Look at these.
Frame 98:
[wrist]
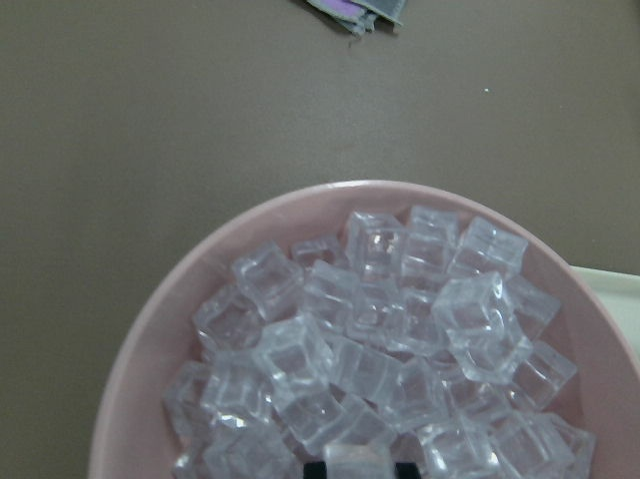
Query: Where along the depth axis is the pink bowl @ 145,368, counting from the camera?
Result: In camera coordinates, the pink bowl @ 145,368 has a depth of 6.5 inches.
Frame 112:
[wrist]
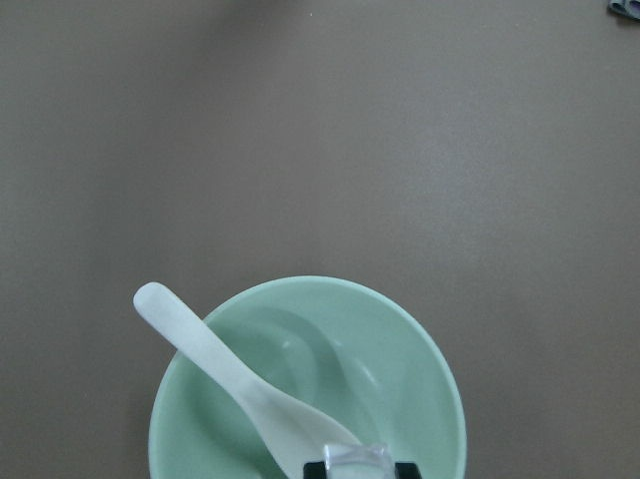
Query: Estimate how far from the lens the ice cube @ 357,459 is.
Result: Looking through the camera, the ice cube @ 357,459 is about 5.8 inches away.
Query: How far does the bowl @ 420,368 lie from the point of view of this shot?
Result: The image puts the bowl @ 420,368 at a depth of 8.4 inches.
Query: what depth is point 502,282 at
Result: From where the picture was taken, point 502,282 is about 11.0 inches away.
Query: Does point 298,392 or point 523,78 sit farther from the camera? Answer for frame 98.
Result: Between point 298,392 and point 523,78, the more distant from the lens is point 523,78.
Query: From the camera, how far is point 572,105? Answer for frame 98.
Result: Point 572,105 has a depth from the camera of 14.6 inches.
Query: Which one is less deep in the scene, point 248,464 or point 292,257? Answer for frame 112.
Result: For point 248,464 versus point 292,257, closer to the camera is point 248,464.
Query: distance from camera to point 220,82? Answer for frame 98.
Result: The estimated depth of point 220,82 from the camera is 12.6 inches.
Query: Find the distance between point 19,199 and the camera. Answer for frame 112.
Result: Point 19,199 has a depth from the camera of 13.1 inches.
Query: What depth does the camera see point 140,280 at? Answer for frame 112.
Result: Measured from the camera, point 140,280 is 11.6 inches away.
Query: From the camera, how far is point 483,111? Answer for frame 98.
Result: The camera depth at point 483,111 is 13.8 inches.
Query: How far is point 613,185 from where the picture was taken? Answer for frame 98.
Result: The distance from the camera to point 613,185 is 13.6 inches.
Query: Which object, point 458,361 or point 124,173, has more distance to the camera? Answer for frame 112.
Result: Depth comparison of point 458,361 and point 124,173: the farther is point 124,173.
